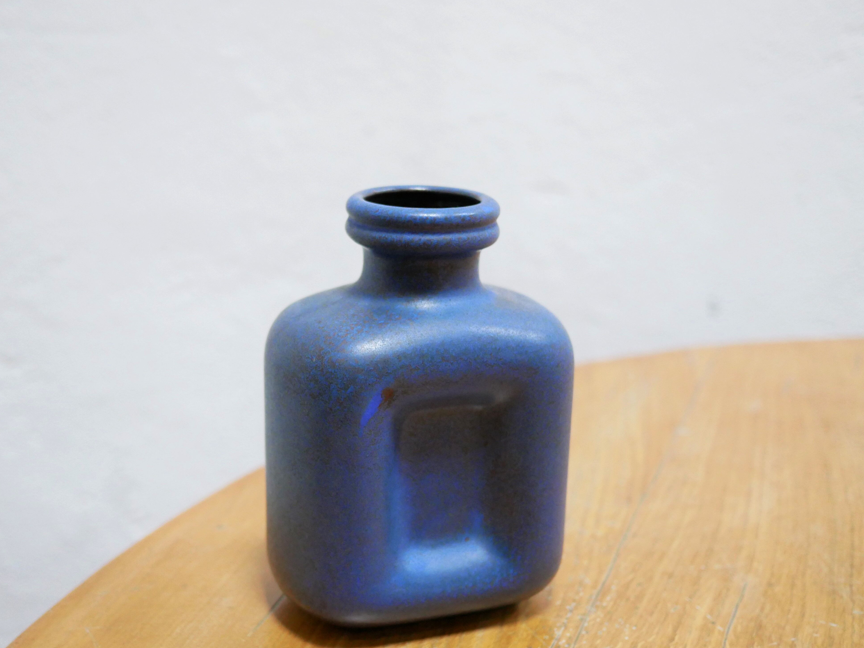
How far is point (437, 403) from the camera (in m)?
0.44
